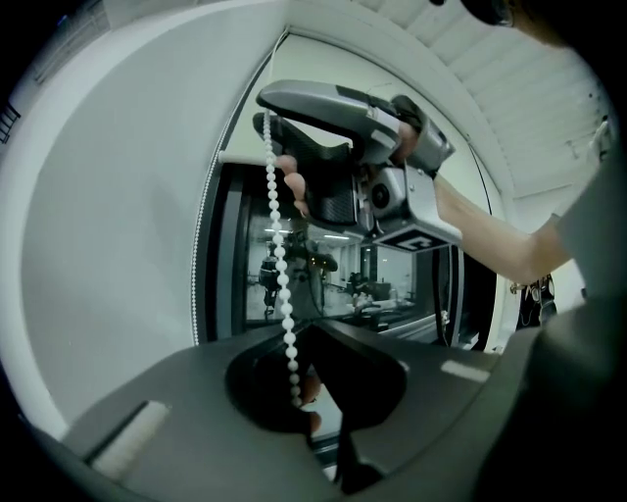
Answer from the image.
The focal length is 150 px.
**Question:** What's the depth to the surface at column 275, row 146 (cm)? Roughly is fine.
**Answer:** I'd say 12 centimetres.

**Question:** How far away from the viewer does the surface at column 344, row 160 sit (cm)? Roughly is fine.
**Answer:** Roughly 13 centimetres from the viewpoint.

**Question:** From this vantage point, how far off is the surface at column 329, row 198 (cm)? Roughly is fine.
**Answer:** The depth is 13 centimetres.

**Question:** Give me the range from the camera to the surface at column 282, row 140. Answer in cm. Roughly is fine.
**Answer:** That's 12 centimetres.

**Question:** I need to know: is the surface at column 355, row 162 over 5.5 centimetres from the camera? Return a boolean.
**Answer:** True

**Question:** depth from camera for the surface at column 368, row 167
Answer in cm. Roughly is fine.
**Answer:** 12 centimetres.

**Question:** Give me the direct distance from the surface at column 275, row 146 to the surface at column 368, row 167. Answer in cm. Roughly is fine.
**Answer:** That's roughly 9 centimetres.

